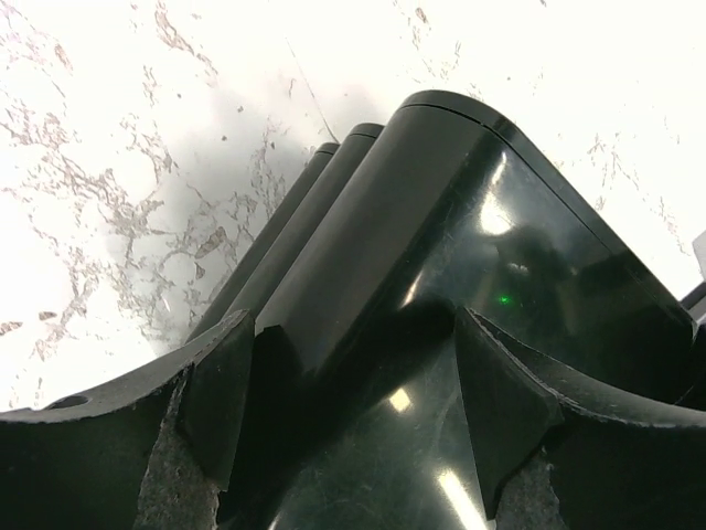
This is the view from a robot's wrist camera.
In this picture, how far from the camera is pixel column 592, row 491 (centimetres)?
6.5cm

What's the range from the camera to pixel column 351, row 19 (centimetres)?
31.6cm

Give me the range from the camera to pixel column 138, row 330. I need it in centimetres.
28.1cm

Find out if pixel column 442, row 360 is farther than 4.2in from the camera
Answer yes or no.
yes

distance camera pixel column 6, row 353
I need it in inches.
10.0in

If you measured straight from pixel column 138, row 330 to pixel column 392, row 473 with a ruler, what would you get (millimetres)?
209mm

